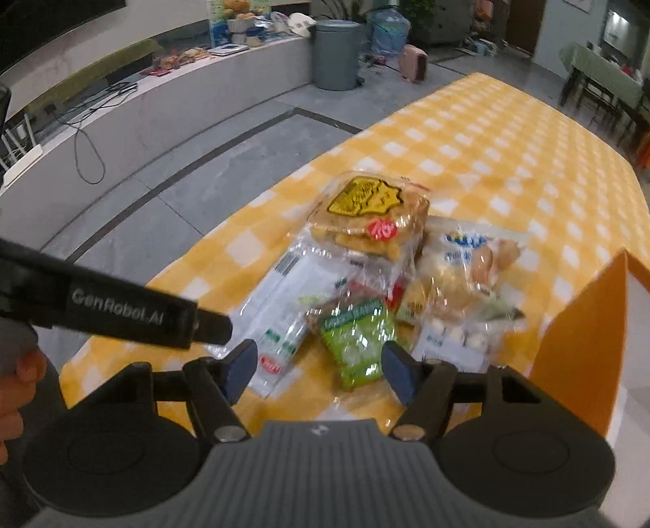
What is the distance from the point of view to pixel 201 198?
0.913 m

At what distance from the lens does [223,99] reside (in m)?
1.167

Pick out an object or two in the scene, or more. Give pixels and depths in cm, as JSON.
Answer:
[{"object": "long white packet", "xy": [280, 313], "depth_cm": 22.0}, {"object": "grey bin", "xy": [335, 53], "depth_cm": 125.3}, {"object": "blue-printed bag", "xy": [471, 260], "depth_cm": 21.1}, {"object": "white counter", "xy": [142, 110], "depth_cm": 90.0}, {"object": "green packet", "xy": [358, 341], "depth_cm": 19.7}, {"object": "yellow-labelled biscuit pack", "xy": [366, 211], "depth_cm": 22.1}]

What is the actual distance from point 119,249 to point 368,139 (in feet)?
2.683

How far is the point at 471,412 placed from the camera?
16.2 centimetres

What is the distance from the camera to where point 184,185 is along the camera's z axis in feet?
3.159

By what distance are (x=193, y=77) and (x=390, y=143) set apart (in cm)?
106.8

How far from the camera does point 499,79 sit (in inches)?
78.30

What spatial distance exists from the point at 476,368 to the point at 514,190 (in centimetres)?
28.2

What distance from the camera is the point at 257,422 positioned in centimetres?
18.6

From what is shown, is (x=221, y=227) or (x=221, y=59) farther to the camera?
(x=221, y=59)

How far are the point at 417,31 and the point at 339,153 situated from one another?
2767 mm

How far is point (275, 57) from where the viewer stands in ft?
3.977

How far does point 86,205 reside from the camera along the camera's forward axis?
0.912m

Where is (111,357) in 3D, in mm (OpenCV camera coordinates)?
(-174, 71, 202)

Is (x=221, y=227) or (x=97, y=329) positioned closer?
(x=97, y=329)

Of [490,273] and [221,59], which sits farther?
[221,59]

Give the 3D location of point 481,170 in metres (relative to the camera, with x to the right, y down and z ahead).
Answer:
(0.217, -0.138, 0.356)
